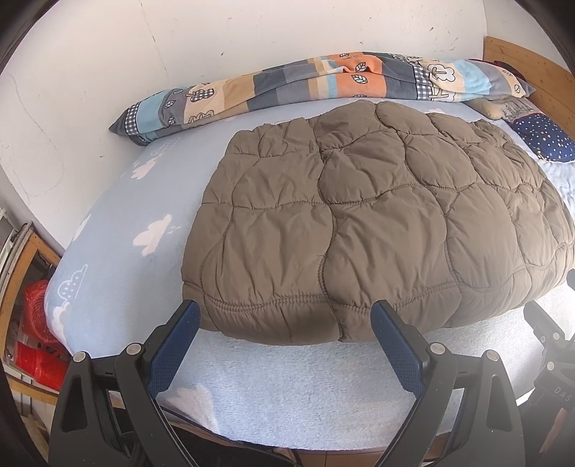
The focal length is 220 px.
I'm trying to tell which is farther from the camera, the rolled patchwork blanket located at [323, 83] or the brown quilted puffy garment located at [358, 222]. The rolled patchwork blanket.
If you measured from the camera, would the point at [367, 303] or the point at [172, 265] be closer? The point at [367, 303].
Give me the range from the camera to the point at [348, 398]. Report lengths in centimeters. About 16 centimeters.
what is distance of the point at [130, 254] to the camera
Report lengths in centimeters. About 34 centimeters.
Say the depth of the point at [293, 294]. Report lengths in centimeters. About 14 centimeters.
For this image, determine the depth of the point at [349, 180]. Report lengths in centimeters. About 19 centimeters.
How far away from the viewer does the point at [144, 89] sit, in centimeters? About 76 centimeters.
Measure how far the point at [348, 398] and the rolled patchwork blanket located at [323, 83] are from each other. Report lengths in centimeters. About 79 centimeters.
